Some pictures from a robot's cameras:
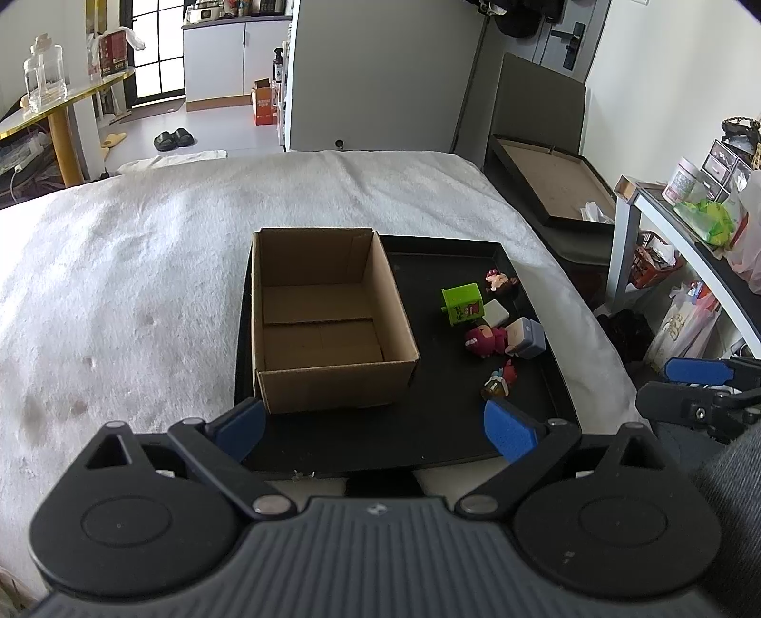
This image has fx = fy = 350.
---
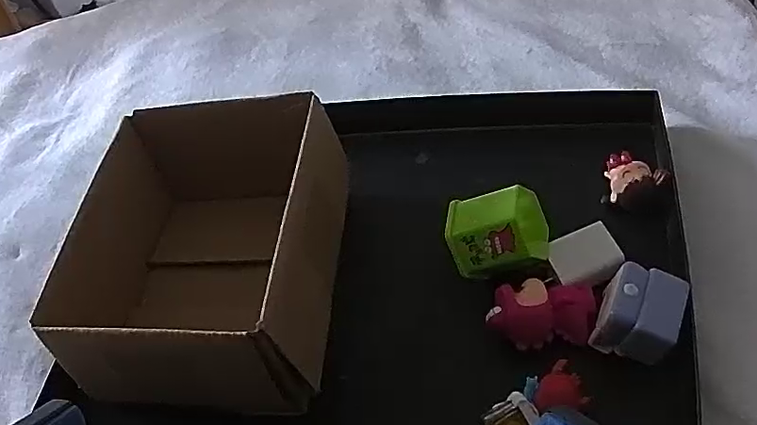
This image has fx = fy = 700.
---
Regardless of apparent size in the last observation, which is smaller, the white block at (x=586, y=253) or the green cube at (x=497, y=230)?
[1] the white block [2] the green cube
1
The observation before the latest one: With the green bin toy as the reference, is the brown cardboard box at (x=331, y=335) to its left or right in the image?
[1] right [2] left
2
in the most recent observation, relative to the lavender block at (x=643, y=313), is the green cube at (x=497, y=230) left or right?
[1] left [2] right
1
